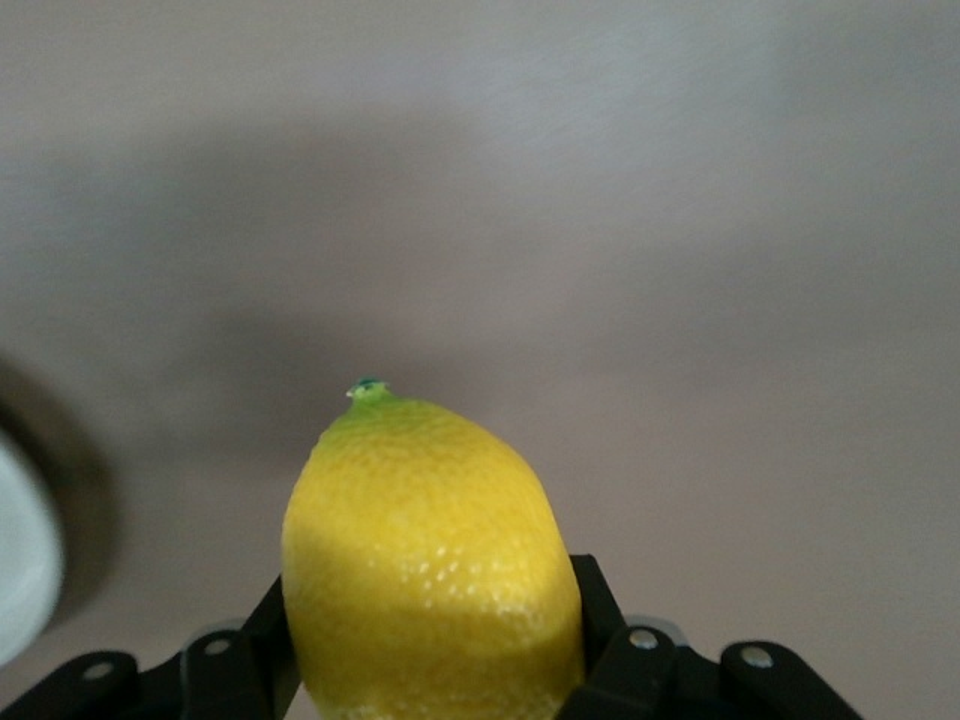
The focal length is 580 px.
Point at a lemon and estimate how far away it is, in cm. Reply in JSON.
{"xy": [431, 596], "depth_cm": 10.0}
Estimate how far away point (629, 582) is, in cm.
33.9
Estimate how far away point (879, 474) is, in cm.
32.7
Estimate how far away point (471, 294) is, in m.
0.27
